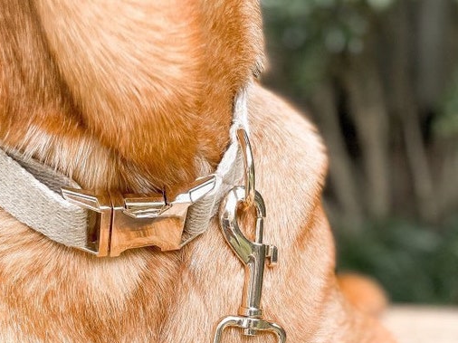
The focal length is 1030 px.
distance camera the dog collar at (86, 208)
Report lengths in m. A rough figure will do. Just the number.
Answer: 0.42
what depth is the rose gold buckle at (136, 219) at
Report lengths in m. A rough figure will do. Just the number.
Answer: 0.42
